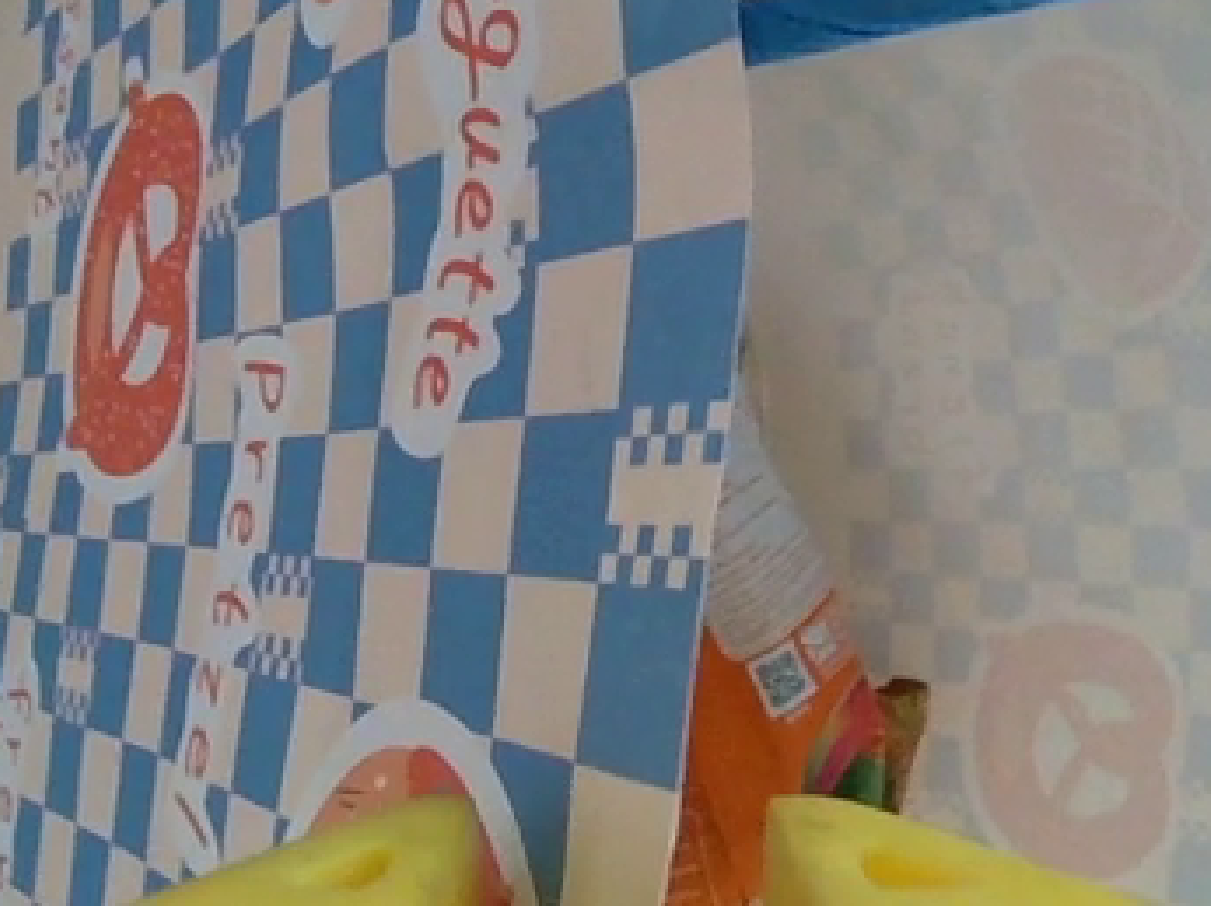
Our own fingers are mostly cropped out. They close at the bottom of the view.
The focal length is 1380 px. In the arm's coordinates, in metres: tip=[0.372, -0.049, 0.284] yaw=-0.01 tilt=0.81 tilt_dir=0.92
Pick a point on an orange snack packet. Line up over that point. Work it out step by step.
Orange snack packet: at (768, 715)
Where the gripper would land: (625, 870)
Offset right in the image ≈ 0.123 m
Offset up in the image ≈ -0.008 m, ignoring height (the point only appears above the landing spot because of the viewpoint)
Image right, in the arm's axes = (cos(yaw), sin(yaw)) = (cos(-0.01), sin(-0.01)) = (1.000, -0.010)
Image up, in the arm's axes = (-sin(yaw), cos(yaw)) = (0.010, 1.000)
Move = offset right · image right + offset up · image up = 0.123 · (1.000, -0.010) + (-0.008) · (0.010, 1.000) = (0.123, -0.009) m
New position = tip + move = (0.372, -0.049) + (0.123, -0.009) = (0.495, -0.058) m
Length of the move = √(0.123² + (-0.009)²) = 0.123 m
Lined up before the move (within 0.02 m)? 0.123 ≥ 0.02, so no
